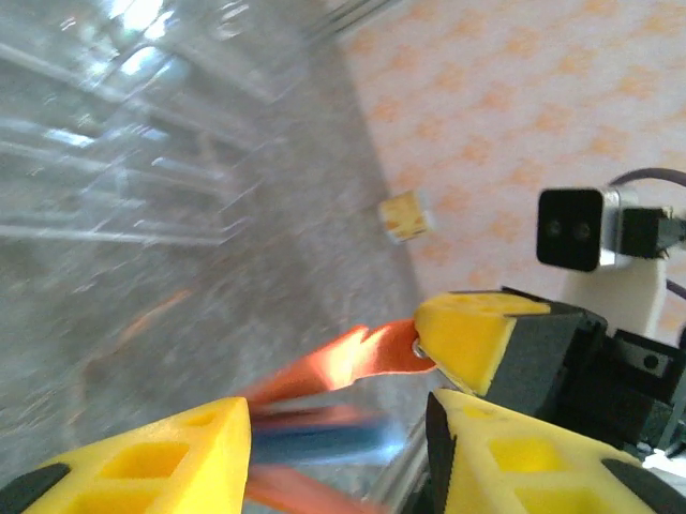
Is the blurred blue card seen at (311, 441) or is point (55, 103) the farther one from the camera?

It would be point (55, 103).

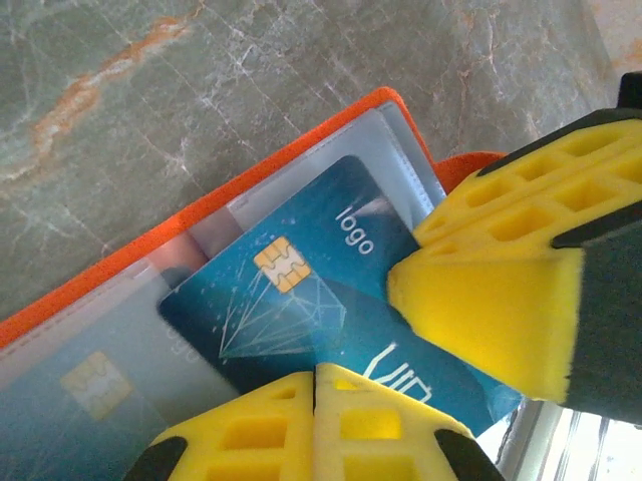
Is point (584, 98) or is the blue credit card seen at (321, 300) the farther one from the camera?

It would be point (584, 98).

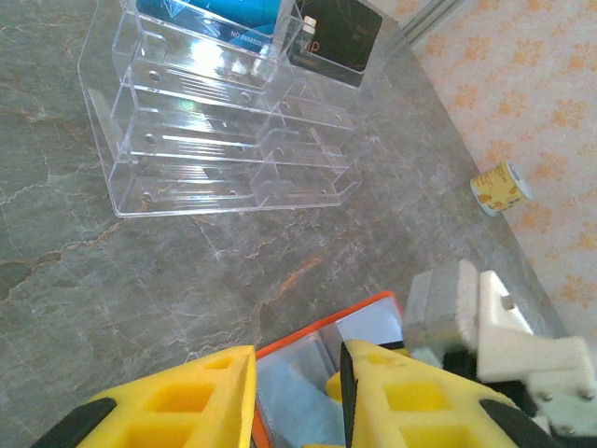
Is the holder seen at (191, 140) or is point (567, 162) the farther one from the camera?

It would be point (567, 162).

